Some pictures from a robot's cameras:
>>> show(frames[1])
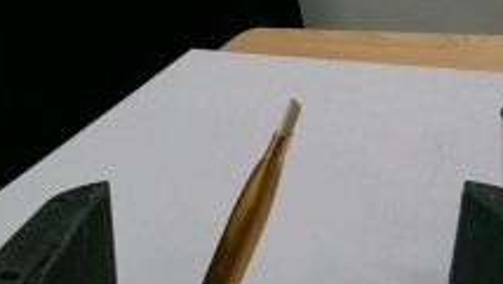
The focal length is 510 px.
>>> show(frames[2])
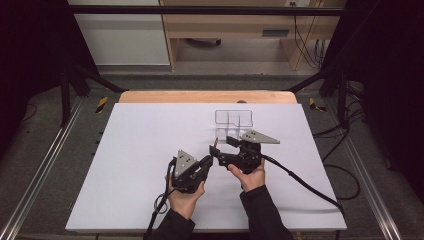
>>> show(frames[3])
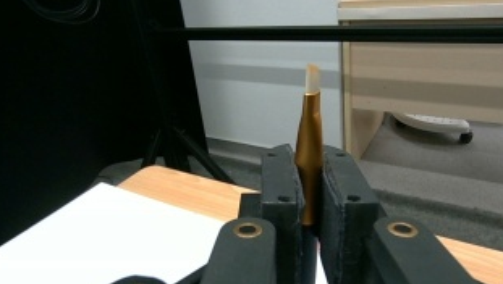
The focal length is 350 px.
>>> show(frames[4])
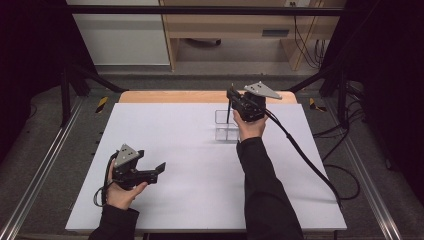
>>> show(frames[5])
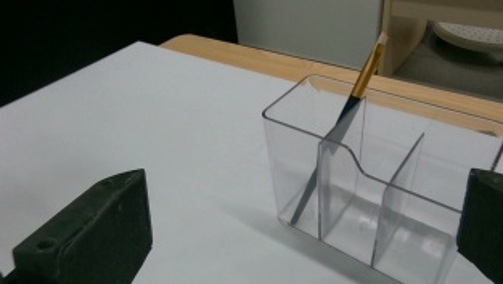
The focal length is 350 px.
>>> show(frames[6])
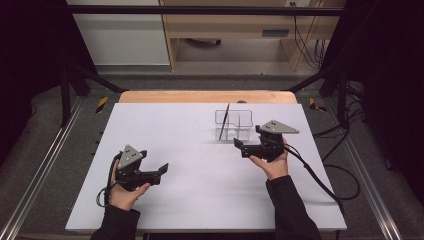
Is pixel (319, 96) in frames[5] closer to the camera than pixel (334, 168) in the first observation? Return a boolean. True
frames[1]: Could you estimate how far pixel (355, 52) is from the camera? Approximately 53.7 centimetres
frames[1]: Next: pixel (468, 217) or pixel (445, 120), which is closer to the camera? Pixel (468, 217)
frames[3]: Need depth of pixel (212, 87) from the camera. Approximately 169.1 centimetres
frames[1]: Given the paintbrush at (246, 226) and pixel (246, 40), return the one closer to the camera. The paintbrush at (246, 226)
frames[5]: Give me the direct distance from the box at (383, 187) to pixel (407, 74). Approximately 157.8 centimetres
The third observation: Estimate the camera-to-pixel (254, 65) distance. Approximately 151.5 centimetres
